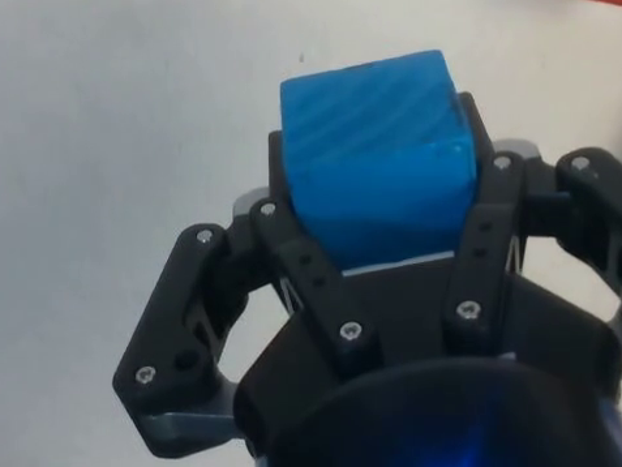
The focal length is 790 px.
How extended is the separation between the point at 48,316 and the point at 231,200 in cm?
14.7

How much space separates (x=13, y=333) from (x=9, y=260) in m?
0.061

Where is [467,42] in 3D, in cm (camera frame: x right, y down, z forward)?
(8.0, -9.8, 41.5)

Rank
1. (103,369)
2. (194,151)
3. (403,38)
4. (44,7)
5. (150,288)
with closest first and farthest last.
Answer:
(44,7), (403,38), (194,151), (150,288), (103,369)

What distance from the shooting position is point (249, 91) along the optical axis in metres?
0.421

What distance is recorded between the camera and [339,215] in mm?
182

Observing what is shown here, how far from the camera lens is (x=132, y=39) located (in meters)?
0.398

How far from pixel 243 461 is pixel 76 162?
28.2cm

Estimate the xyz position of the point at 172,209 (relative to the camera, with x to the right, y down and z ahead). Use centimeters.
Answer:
(-8.1, -1.4, 46.1)

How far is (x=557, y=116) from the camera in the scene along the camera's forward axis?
17.56 inches

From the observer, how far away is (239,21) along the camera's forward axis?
39.8 cm

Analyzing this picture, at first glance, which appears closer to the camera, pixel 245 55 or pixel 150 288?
pixel 245 55

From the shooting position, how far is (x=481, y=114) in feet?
1.445

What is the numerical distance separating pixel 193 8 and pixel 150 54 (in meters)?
0.033

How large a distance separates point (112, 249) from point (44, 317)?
7.3 cm

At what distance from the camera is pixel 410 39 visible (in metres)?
0.411

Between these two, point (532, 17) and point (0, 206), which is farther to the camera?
point (0, 206)

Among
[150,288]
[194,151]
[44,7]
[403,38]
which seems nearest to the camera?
[44,7]

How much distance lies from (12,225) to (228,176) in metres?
0.130

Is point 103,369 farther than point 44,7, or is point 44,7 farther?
point 103,369

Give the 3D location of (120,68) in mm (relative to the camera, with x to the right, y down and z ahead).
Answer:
(-98, -84, 407)

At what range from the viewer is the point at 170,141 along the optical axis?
434 mm

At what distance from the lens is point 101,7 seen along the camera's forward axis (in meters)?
0.388
